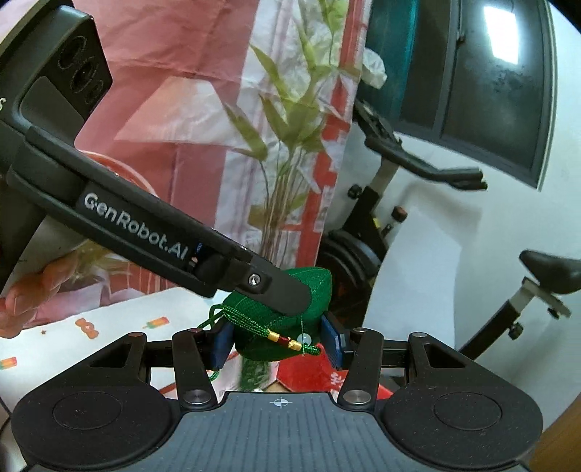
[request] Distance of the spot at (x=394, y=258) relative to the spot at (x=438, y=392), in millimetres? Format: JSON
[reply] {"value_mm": 808}
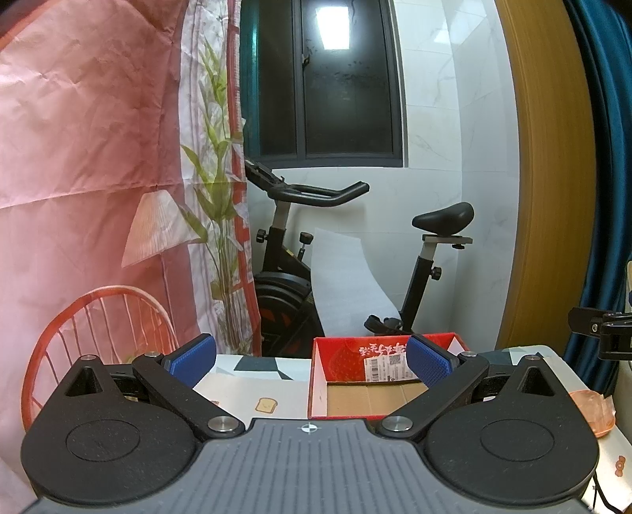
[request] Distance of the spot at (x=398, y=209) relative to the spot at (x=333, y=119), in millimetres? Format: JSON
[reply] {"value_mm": 563}
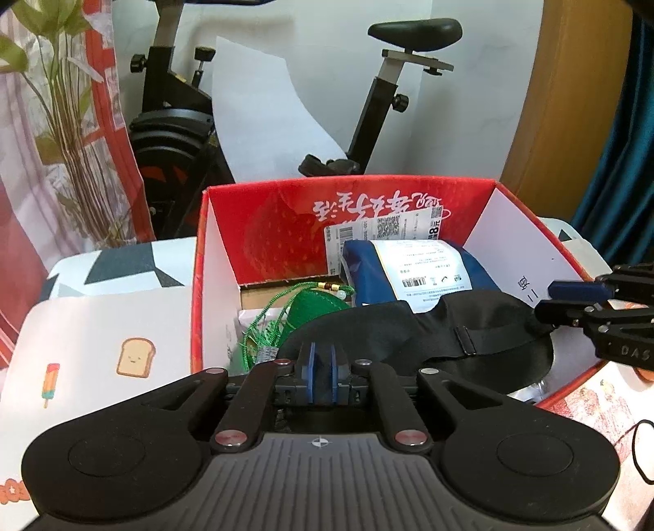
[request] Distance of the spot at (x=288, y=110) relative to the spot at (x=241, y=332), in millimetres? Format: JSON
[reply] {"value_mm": 742}
